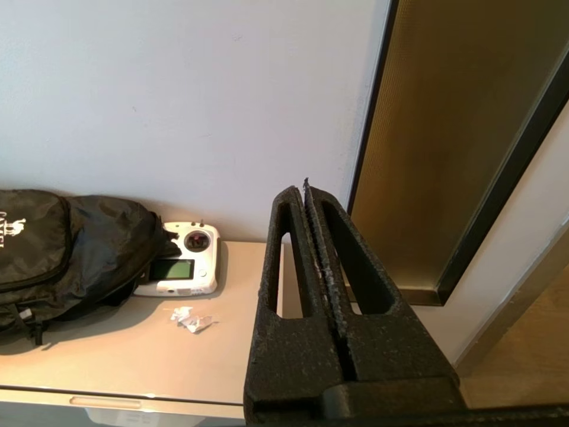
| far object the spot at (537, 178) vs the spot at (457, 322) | the spot at (457, 322) |
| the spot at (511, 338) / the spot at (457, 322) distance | 69.1 cm |
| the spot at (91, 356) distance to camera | 63.8 cm |
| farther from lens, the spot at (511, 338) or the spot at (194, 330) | the spot at (511, 338) |
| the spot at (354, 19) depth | 52.0 cm |
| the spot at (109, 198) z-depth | 74.8 cm |
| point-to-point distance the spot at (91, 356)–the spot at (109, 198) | 30.0 cm |
